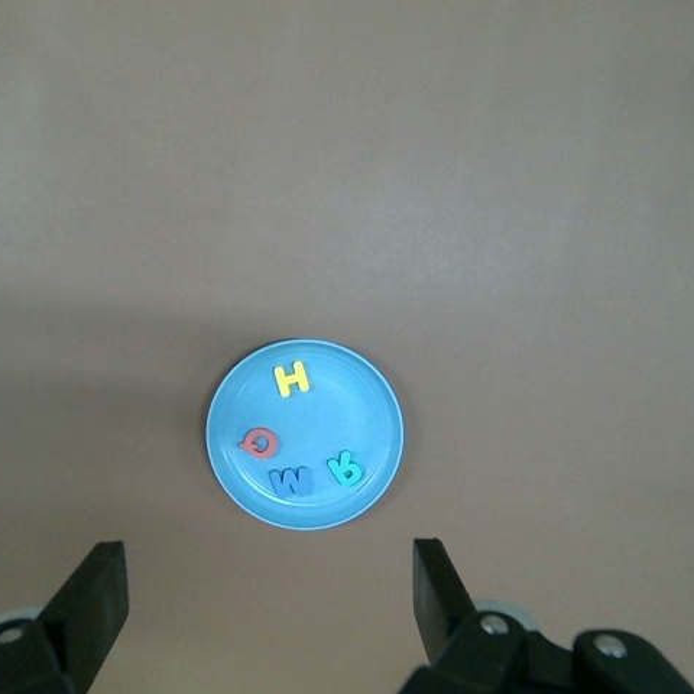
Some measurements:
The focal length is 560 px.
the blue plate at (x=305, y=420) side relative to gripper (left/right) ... right
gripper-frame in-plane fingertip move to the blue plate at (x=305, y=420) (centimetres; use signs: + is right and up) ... 1.3, -6.0
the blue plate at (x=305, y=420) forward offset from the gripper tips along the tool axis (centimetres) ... 40.8
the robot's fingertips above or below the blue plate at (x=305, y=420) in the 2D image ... below
